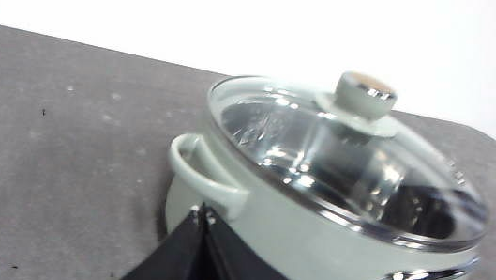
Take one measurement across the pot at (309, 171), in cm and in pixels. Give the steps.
Actual size ≈ 21.1 cm
Edges: (203, 122), (476, 251)
Size in the image = √((476 - 203)² + (251 - 122)²) = 302 px
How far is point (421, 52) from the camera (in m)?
0.946
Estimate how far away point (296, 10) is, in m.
0.838
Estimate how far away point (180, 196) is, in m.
0.347
